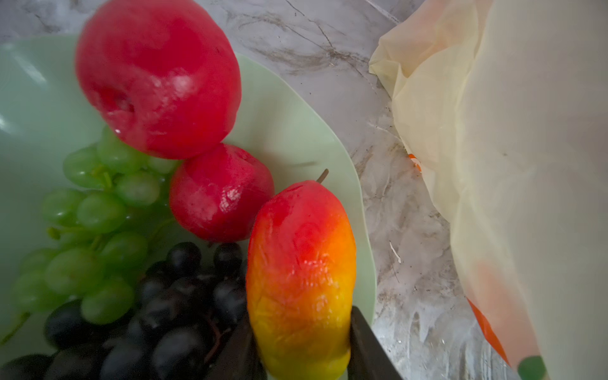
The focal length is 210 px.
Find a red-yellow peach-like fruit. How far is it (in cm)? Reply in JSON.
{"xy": [301, 280], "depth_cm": 7.4}
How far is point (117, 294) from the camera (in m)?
0.103
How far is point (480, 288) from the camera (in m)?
0.111
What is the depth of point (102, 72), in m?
0.074
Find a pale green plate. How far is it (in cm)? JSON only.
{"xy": [296, 141], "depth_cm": 12.9}
